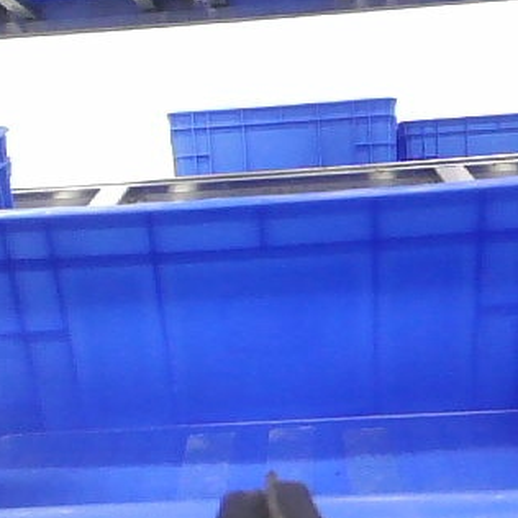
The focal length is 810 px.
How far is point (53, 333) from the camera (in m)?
0.534
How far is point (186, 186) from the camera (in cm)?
117.8
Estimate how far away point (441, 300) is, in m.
0.514
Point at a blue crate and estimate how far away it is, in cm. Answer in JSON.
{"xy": [351, 131], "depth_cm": 151.1}
